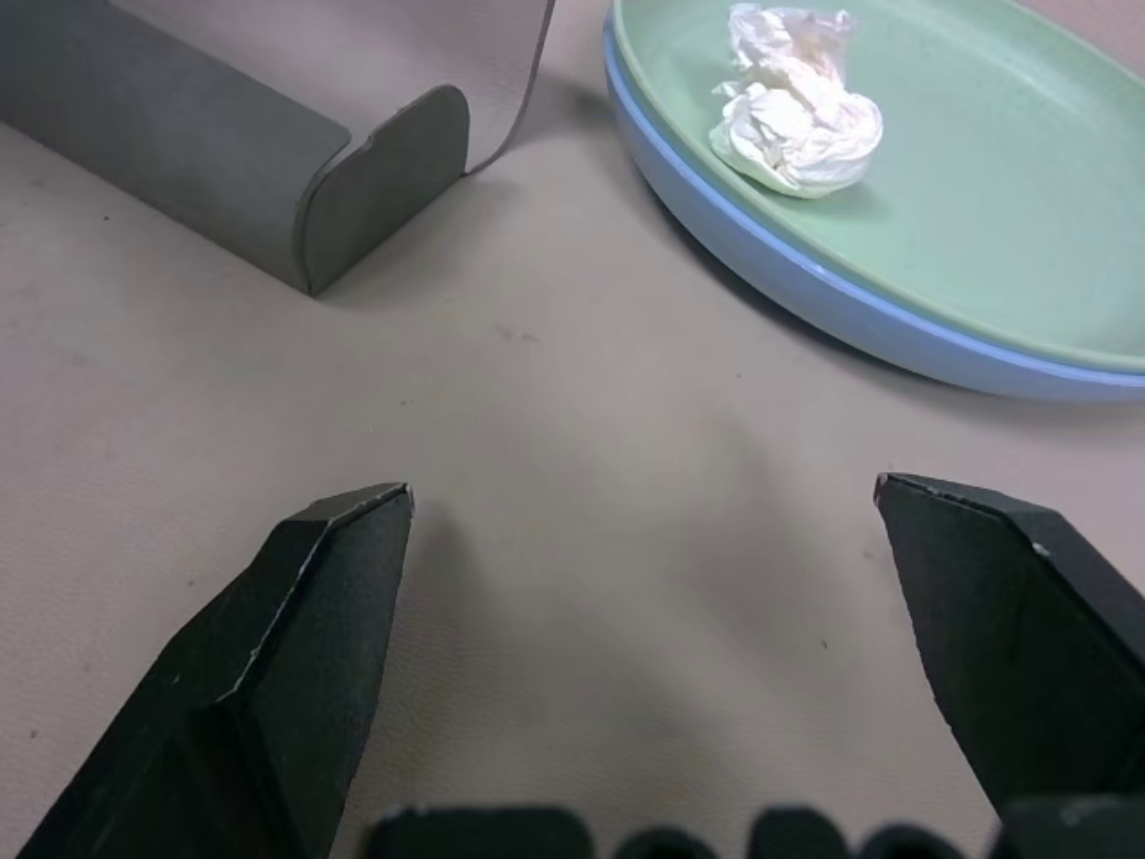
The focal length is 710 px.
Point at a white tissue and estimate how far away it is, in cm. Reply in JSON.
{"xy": [793, 133], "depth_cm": 14.3}
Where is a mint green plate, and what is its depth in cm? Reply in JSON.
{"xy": [995, 213], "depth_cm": 18.0}
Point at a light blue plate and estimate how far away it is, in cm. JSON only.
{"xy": [852, 314], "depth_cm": 12.2}
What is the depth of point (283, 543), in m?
0.072
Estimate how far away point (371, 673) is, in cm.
8.2
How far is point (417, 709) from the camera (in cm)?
9.0
